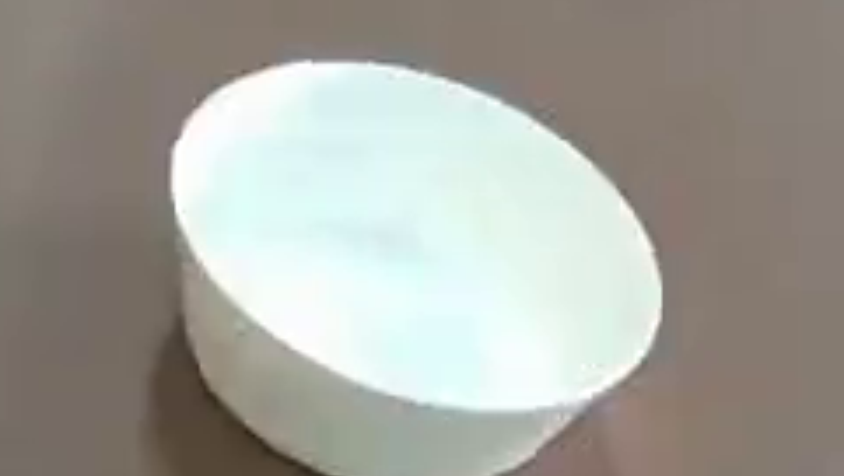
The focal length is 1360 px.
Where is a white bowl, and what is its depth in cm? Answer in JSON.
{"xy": [418, 285], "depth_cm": 35.8}
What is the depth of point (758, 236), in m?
0.448
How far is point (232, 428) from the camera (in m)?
0.322
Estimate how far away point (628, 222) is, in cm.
34.3
